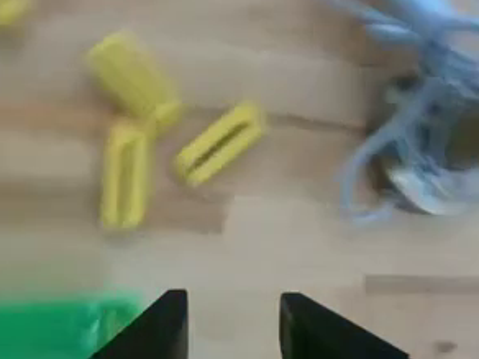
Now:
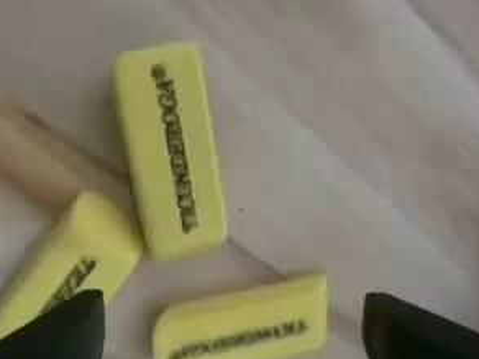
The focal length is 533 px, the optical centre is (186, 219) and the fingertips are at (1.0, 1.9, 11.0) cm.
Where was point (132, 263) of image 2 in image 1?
[143, 136]
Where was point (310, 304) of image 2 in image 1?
[241, 111]
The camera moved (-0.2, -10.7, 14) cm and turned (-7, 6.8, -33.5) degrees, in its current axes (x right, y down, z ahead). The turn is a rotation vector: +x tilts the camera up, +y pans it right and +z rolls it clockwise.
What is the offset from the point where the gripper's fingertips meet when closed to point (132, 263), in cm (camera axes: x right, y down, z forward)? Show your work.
Same point in image 1: (143, 136)
Lens distortion: small
Without the rotation = (143, 136) rotated by (7, -6.8, 33.5) degrees = (154, 41)
Disparity in y = 41 - 263 = -222 px
Pixels from centre = 41 - 219 = -178 px
Depth = (focal length × move down - pixels from centre × move ahead) / disparity = (533 × (-10.7) - (-178) × 14) / (-222) = (-5703.1 - (-2492)) / (-222) = -3211.1 / (-222) = 14.5 cm
Right of the camera = (x - centre x) × depth / focal length = (132 - 186) × 14.5 / 533 = -1.5 cm
Down from the camera = (y - centre y) × depth / focal length = (263 - 219) × 14.5 / 533 = 1.2 cm
From the fingertips = (right, down, depth) - fingertips = (-1.5, 1.2, 14.5) - (1.0, 1.9, 11.0) = (-2.5, -0.7, 3.5) cm
Between the fingers? no
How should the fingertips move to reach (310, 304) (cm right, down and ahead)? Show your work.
Same point in image 1: (241, 111)
Lens distortion: small
Without the rotation = (241, 111) rotated by (7, -6.8, 33.5) degrees = (252, 78)
Disparity in y = 78 - 304 = -226 px
Pixels from centre = 78 - 219 = -141 px
Depth = (focal length × move down - pixels from centre × move ahead) / disparity = (533 × (-10.7) - (-141) × 14) / (-226) = (-5703.1 - (-1974)) / (-226) = -3729.1 / (-226) = 16.5 cm
Right of the camera = (x - centre x) × depth / focal length = (310 - 186) × 16.5 / 533 = 3.8 cm
Down from the camera = (y - centre y) × depth / focal length = (304 - 219) × 16.5 / 533 = 2.6 cm
From the fingertips = (right, down, depth) - fingertips = (3.8, 2.6, 16.5) - (1.0, 1.9, 11.0) = (2.8, 0.7, 5.5) cm
Between the fingers? no
